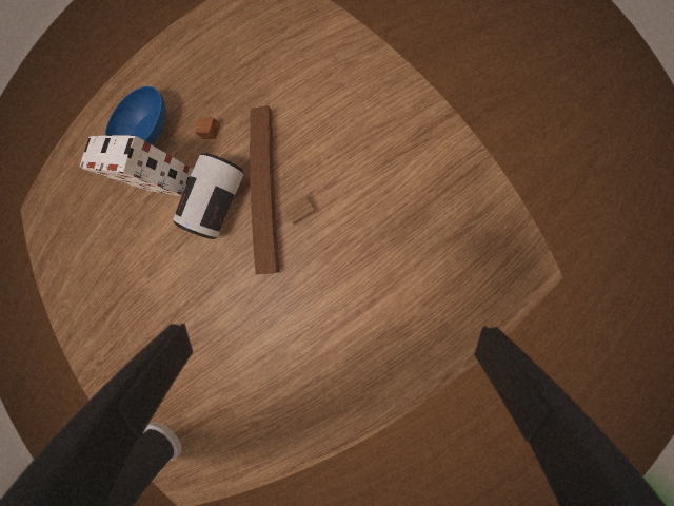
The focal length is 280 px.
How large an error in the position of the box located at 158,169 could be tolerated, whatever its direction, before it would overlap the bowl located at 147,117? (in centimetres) Roughly 0.8 centimeters
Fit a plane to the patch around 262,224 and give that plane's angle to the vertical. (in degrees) Roughly 90 deg
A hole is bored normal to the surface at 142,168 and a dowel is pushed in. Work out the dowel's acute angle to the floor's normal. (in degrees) Roughly 90 deg
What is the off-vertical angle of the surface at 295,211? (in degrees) Roughly 90 deg
